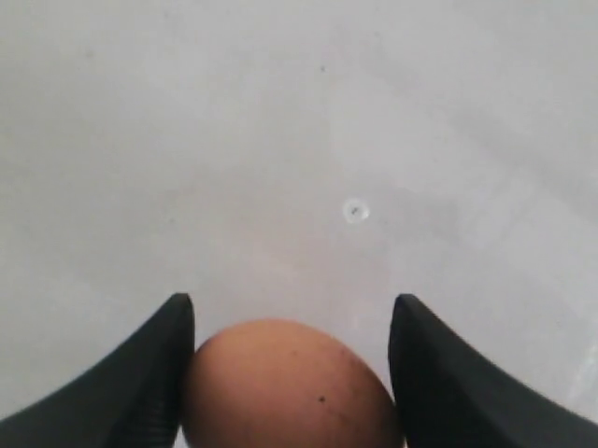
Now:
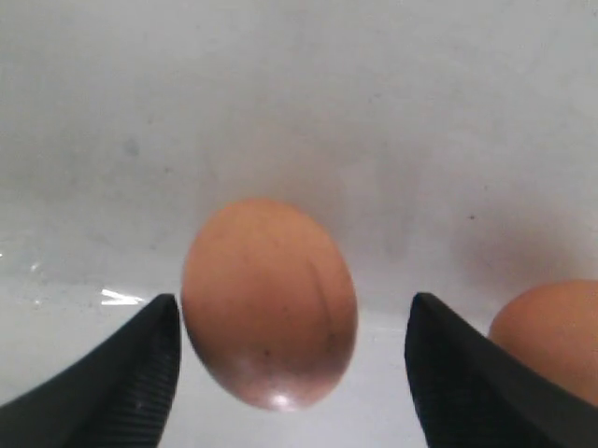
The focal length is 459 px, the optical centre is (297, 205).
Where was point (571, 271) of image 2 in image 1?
out of view
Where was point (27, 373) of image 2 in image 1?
out of view
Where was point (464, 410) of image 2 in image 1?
on the gripper
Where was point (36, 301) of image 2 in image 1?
out of view
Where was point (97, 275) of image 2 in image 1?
out of view
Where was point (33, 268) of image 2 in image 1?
out of view
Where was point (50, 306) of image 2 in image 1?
out of view
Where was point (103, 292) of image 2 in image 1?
out of view
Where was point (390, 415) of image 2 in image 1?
out of view
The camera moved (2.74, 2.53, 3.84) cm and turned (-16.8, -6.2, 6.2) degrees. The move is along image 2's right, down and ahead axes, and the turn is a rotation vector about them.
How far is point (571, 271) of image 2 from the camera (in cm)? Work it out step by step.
Same point in image 1: out of view, so can't triangulate
Depth ≈ 14.3 cm
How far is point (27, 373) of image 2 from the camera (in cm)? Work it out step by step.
Same point in image 1: out of view, so can't triangulate
Depth ≈ 17.6 cm
